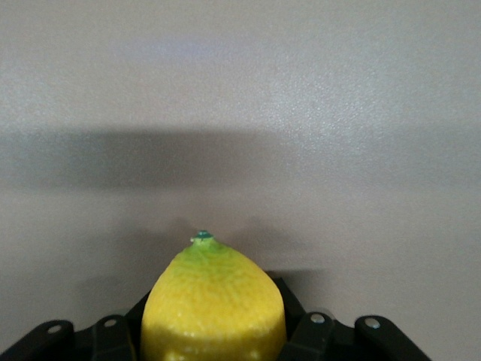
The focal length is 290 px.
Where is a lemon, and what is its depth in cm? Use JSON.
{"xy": [214, 307], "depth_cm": 10.1}
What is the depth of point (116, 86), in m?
0.14
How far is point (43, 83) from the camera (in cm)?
13.4
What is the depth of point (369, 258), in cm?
15.1
